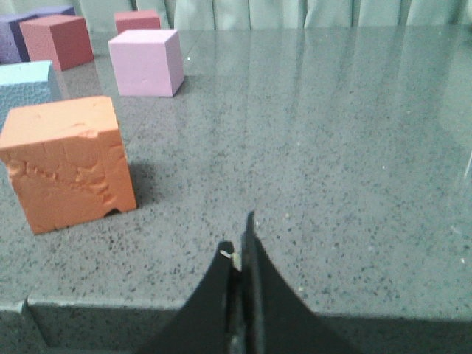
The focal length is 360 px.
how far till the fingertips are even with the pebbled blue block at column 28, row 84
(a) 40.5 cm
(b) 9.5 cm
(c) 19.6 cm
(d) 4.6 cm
(c)
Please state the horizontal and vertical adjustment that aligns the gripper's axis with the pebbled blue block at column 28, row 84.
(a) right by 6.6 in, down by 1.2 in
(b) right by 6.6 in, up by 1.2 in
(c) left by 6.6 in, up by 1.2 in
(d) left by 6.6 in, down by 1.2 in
(c)
